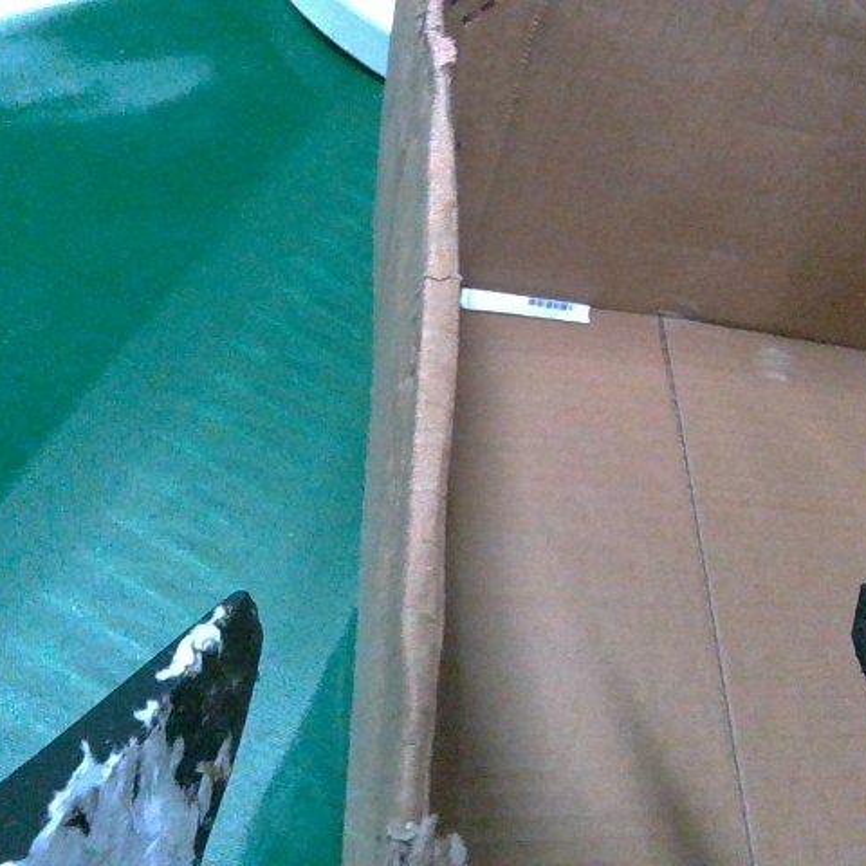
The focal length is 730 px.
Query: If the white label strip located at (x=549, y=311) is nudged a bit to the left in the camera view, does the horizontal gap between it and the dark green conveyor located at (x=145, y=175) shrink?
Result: Yes.
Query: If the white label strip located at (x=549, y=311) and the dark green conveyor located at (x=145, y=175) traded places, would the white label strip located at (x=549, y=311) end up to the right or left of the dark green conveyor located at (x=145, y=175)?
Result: Left.
